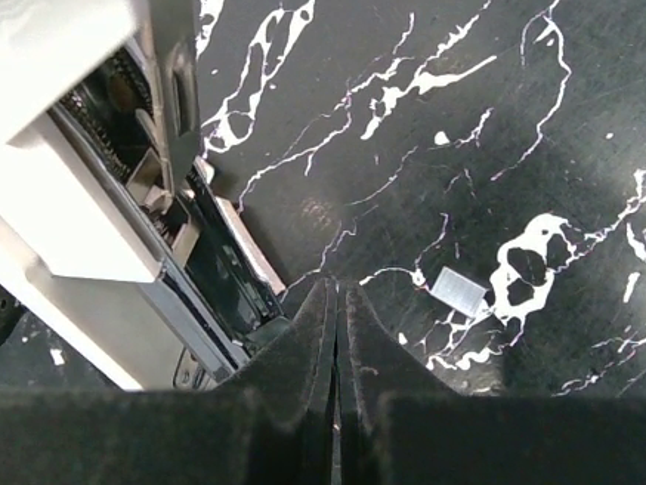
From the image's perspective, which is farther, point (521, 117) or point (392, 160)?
point (392, 160)

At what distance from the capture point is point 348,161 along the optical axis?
257 mm

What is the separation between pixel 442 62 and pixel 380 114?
34mm

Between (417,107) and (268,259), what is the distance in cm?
9.6

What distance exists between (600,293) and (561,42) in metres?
0.097

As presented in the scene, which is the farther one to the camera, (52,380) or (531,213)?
(52,380)

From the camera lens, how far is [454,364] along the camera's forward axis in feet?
0.735

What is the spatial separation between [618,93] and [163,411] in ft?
0.712

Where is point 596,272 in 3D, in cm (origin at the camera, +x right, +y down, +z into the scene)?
(9.7, 1.1, 20.3)

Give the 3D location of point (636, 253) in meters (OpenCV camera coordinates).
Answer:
(0.109, 0.004, 0.197)

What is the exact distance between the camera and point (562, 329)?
20.6 centimetres

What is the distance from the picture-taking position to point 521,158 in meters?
0.220

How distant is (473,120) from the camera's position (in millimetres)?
231

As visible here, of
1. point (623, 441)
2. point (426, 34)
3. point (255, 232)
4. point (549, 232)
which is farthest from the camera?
point (255, 232)

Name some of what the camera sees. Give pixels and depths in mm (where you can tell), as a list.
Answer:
- stapler (79, 185)
- table (580, 80): 212 mm

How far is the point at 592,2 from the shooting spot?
21.3cm

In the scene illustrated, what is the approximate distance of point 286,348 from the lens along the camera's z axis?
0.328 ft

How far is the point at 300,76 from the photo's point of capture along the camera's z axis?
274mm
